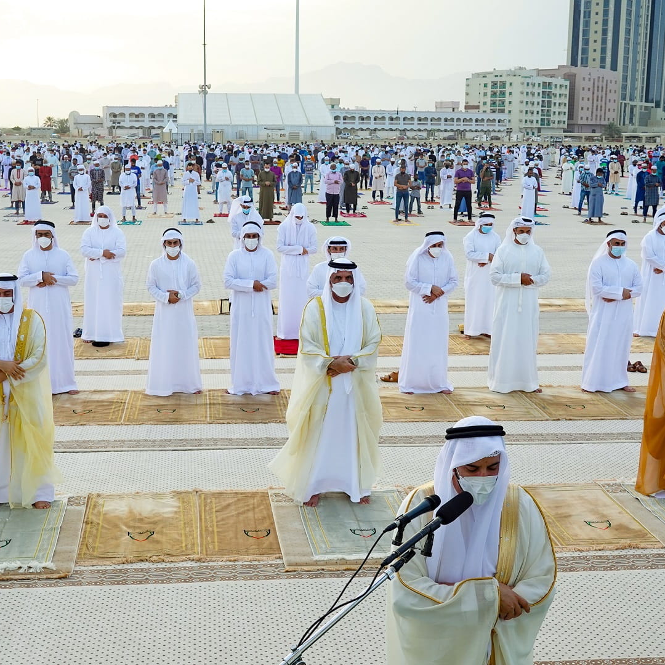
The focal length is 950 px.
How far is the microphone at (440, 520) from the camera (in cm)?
279.9
